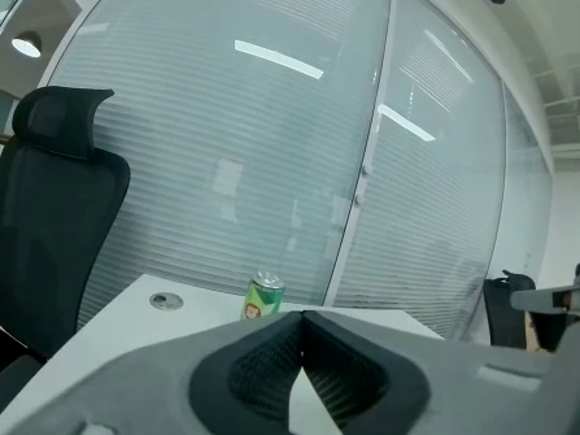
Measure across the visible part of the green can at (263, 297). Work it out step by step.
Real span ~ 5.8 cm
Opposite edges: (247, 293), (280, 301)
Span in the image = sqrt((280 - 247)**2 + (301 - 293)**2) = 34 px
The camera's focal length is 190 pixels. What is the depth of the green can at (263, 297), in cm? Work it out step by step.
Distance from the camera = focal length * real span / span in the image = 190 * 5.8 / 34 = 32.4 cm
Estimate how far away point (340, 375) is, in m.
0.073
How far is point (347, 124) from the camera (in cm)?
56.0
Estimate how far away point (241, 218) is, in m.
0.504
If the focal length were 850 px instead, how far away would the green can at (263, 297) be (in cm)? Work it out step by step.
Distance from the camera = focal length * real span / span in the image = 850 * 5.8 / 34 = 145.0 cm
